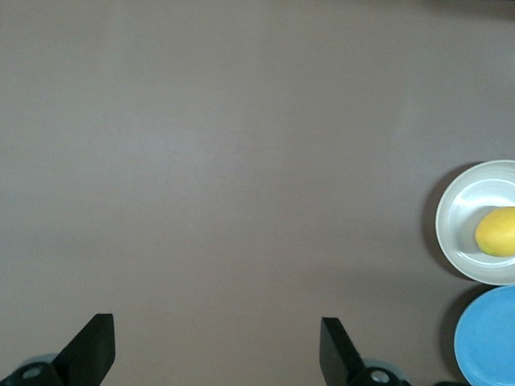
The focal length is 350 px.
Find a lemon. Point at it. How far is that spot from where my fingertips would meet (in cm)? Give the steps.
Where the fingertips would meet: at (217, 334), depth ≈ 16.4 cm
Lemon: at (501, 231), depth ≈ 50.1 cm
Forward = object depth - fingertip depth = 50.1 - 16.4 = 33.7 cm
Right of the fingertips ≈ 38.8 cm
Down from the fingertips ≈ -1.9 cm
Total distance = sqrt(forward^2 + right^2 + down^2) = sqrt(33.7^2 + 38.8^2 + (-1.9)^2) = 51.4 cm
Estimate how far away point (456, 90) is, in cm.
56.5
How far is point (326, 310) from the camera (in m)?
0.60
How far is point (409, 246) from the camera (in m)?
0.58
